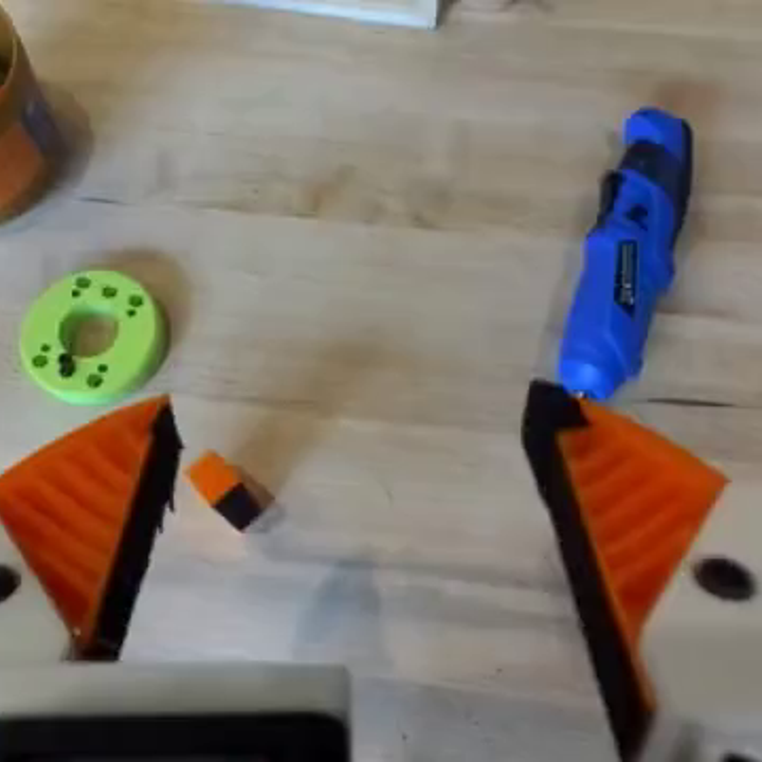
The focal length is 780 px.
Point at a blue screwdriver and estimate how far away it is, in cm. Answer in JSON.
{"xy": [648, 187], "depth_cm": 48.9}
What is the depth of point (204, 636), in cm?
44.3
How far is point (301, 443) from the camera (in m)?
0.480
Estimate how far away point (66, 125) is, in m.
0.574
